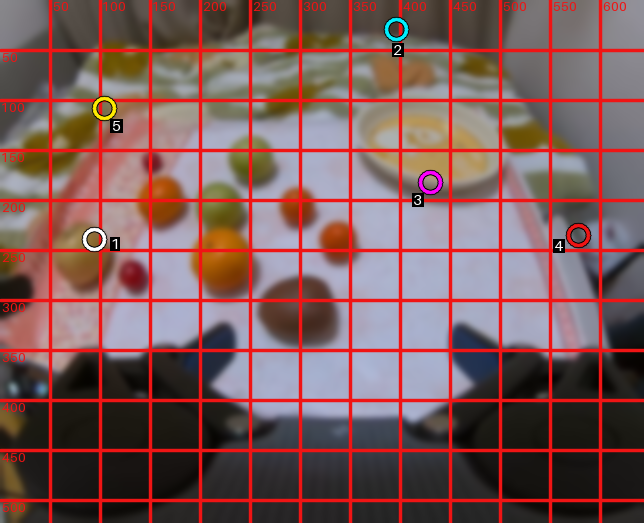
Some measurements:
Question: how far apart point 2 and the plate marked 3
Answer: 1323 millimeters

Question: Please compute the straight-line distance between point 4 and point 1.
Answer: 916 millimeters

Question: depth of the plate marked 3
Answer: 335 millimeters

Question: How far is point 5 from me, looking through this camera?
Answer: 858 millimeters

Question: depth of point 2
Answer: 1224 millimeters

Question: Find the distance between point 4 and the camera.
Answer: 627 millimeters

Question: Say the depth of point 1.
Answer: 309 millimeters

